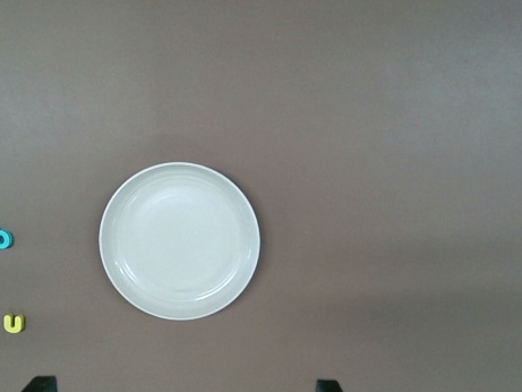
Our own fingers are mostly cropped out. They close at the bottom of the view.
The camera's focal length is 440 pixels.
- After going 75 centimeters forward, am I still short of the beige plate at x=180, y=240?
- nope
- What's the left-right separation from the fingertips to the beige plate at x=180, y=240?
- left: 3.5 centimeters
